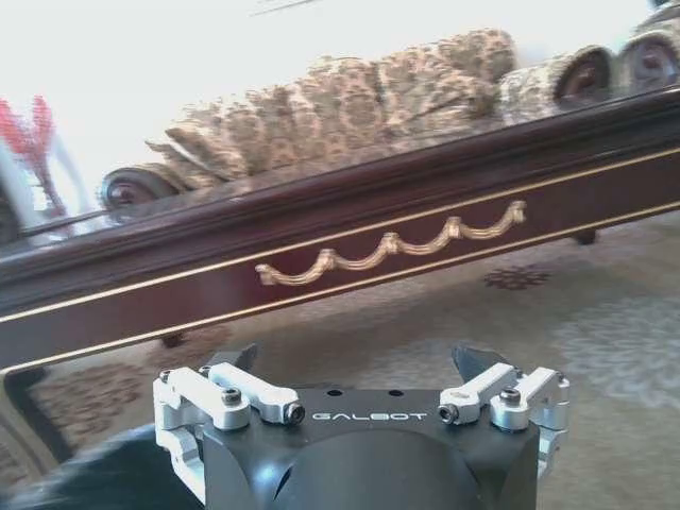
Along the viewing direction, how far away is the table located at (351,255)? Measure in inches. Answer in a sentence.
The table located at (351,255) sits 27.7 in from the camera.

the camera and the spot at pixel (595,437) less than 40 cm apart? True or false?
false

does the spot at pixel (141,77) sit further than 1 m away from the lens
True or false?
true

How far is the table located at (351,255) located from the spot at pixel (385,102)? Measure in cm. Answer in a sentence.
The direct distance between the table located at (351,255) and the spot at pixel (385,102) works out to 184.9 cm.

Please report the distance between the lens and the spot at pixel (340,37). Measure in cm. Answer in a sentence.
Seen from the camera, the spot at pixel (340,37) lies at a depth of 250.3 cm.

